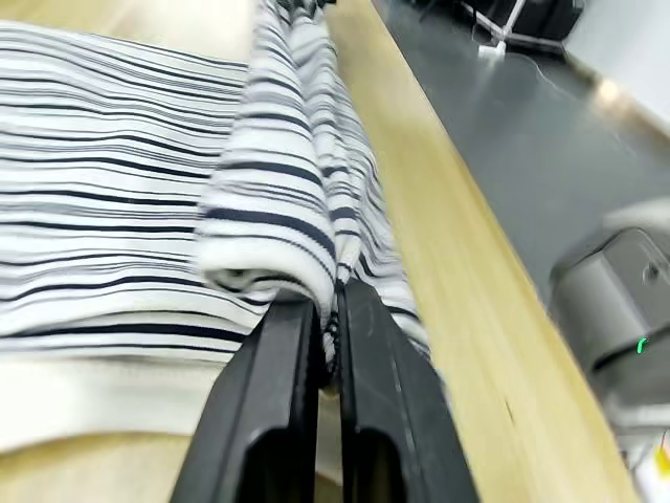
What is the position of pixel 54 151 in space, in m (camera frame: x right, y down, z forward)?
(-0.125, -0.052, 0.139)

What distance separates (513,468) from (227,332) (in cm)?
10.6

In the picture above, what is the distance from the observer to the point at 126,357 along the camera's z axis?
0.090m

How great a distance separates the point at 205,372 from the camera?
92mm

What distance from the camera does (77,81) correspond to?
18.3cm

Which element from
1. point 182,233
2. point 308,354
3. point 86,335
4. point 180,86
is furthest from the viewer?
point 180,86

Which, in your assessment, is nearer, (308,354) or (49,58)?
(308,354)

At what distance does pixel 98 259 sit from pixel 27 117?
0.360ft

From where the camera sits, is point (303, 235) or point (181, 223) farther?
point (181, 223)

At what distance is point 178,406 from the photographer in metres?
0.086

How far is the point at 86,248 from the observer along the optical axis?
11.1 cm

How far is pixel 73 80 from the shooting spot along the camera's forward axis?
0.182m

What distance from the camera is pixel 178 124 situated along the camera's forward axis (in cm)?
16.7

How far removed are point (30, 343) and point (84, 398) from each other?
2.4cm

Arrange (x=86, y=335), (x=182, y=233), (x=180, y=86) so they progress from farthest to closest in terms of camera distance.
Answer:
(x=180, y=86) → (x=182, y=233) → (x=86, y=335)

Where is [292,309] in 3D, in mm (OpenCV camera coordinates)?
(-10, 9, 72)

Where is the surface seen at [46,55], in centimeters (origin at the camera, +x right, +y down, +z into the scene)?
(-18.0, -13.3, 19.2)

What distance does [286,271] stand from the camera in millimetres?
78

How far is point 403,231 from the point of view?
0.170 meters

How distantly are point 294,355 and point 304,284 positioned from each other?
0.065 feet

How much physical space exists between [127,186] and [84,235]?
30 millimetres

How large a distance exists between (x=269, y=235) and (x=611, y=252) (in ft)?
0.836
